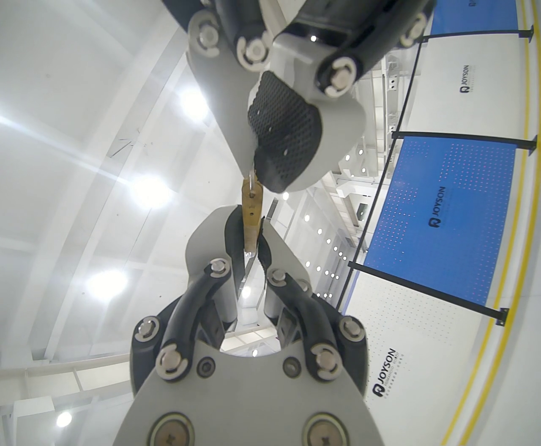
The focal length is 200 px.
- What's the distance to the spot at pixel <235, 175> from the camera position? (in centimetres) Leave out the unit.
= 952.4
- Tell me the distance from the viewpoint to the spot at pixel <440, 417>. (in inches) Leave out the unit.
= 51.8
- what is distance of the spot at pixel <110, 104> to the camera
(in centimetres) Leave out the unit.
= 587.1
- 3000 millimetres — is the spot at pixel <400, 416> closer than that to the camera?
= Yes
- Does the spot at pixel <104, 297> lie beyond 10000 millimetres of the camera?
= No
